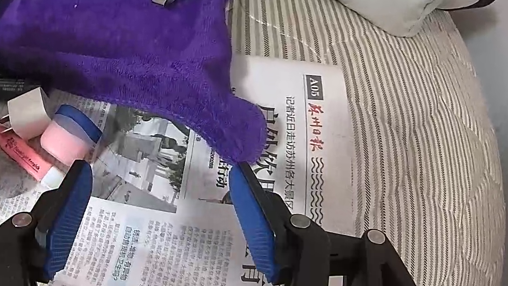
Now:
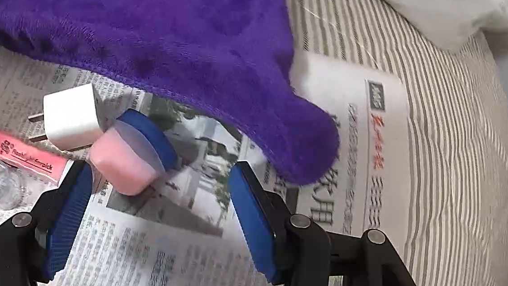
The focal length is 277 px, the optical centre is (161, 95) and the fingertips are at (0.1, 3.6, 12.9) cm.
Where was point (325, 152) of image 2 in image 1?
[258, 140]
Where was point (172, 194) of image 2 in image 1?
[135, 181]
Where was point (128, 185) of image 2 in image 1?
[98, 175]
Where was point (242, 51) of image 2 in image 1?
[187, 63]
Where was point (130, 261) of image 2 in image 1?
[105, 235]
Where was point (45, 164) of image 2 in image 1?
[35, 164]
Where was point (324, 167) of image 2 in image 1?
[259, 152]
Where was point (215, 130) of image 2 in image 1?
[167, 128]
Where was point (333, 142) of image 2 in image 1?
[264, 131]
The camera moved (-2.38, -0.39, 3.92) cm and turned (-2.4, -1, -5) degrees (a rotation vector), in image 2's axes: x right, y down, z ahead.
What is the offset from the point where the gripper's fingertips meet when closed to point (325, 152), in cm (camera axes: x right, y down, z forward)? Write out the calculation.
In image 1: (258, 140)
Lens distortion: too large to triangulate
Depth ≈ 11.2 cm
Right of the camera ≈ 7.8 cm
Down from the camera ≈ 2.7 cm
Offset = (right, down, depth) - fingertips = (7.8, 2.7, 11.2) - (0.1, 3.6, 12.9) = (7.7, -0.9, -1.7) cm
Is that point where the fingertips would close? no
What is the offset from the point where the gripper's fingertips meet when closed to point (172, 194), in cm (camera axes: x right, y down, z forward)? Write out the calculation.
In image 1: (135, 181)
Lens distortion: small
With the camera's turn undone = (135, 181) rotated by (2.4, 1, 5) degrees = (133, 166)
Parallax in x = 133 - 172 = -39 px
Pixels from centre = 133 - 161 = -28 px
Depth = (focal length · move right - pixels from centre · move ahead) / parallax = (277 · (-2.38) - (-28) · 3.92) / (-39) = (-659.26 - (-109.76)) / (-39) = -549.5 / (-39) = 14.1 cm
Right of the camera ≈ 0.6 cm
Down from the camera ≈ 5.3 cm
Offset = (right, down, depth) - fingertips = (0.6, 5.3, 14.1) - (0.1, 3.6, 12.9) = (0.5, 1.7, 1.2) cm
Is that point where the fingertips would close? no
